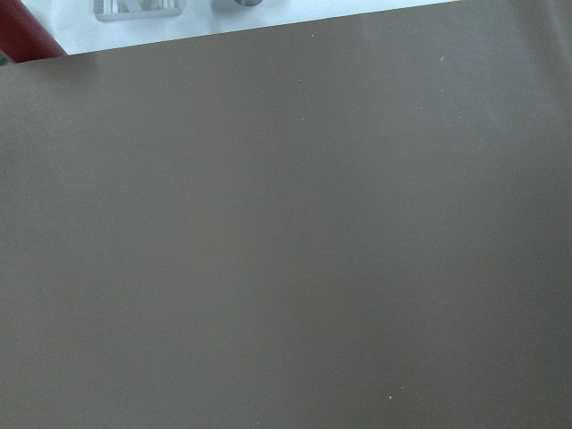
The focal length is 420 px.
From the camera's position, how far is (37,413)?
0.429 meters

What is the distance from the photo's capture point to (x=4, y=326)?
44.5 centimetres

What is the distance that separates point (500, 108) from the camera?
49.9 cm

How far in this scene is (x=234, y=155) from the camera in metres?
0.486

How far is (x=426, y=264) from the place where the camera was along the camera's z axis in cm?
46.2

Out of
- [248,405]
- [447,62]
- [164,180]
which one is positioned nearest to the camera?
[248,405]

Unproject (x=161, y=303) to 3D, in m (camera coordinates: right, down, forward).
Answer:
(-0.136, 0.094, 0.452)

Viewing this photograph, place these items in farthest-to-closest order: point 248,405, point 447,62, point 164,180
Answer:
point 447,62, point 164,180, point 248,405

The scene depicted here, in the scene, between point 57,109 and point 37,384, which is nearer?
point 37,384

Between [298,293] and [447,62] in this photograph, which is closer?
[298,293]

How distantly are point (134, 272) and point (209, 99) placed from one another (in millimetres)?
219

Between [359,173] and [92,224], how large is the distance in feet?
1.015

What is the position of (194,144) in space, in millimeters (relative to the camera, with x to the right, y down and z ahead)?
(-108, -85, 488)

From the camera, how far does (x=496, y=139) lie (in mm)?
491

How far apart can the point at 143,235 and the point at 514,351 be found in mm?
423

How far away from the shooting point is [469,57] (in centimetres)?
51.2

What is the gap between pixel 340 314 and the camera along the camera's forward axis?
0.451 metres

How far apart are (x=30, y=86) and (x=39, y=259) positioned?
21.3cm

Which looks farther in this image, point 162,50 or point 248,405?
point 162,50

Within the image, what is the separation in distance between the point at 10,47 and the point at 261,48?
30.2 centimetres

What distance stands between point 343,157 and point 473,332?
0.239 meters

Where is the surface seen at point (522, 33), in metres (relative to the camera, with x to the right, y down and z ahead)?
(0.296, -0.230, 0.519)

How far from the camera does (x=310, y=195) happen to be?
18.77 inches
